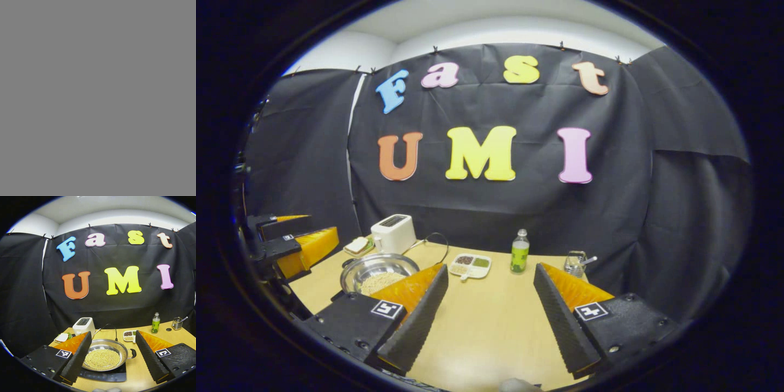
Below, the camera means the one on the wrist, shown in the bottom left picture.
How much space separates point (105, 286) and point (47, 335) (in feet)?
2.952

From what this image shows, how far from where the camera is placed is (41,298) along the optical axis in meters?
0.837

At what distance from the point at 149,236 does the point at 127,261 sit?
1.599ft

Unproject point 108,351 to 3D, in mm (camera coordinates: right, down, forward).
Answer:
(40, 346, 368)

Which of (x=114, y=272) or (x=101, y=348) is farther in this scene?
(x=114, y=272)

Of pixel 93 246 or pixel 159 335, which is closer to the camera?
pixel 159 335

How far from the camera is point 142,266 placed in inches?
28.36

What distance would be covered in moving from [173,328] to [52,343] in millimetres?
1027

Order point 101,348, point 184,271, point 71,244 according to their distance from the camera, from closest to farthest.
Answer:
point 101,348
point 184,271
point 71,244

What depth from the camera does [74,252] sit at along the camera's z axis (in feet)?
2.752

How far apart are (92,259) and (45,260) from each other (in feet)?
2.109

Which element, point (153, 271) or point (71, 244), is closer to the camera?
point (153, 271)

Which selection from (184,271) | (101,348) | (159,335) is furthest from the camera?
(184,271)

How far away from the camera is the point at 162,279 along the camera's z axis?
67.4 centimetres

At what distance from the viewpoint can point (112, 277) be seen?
0.782 meters

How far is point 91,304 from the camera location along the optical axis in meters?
0.838

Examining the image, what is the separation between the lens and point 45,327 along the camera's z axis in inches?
30.85

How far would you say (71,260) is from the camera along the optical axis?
84.8 cm

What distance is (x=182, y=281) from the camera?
1.897 feet

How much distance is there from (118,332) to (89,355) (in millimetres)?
379

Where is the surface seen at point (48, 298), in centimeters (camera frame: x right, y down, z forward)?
(-59.0, 5.2, 91.0)

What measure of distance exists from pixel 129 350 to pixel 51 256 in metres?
1.296

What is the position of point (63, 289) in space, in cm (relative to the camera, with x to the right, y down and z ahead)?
(-36.6, -6.0, 87.5)
